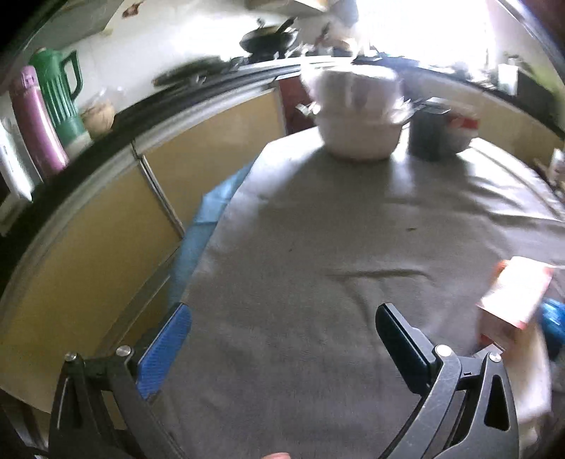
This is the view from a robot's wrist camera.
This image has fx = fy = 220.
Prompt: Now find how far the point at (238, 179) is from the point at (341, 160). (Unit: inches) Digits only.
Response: 7.1

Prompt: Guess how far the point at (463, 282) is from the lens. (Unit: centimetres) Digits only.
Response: 16.3

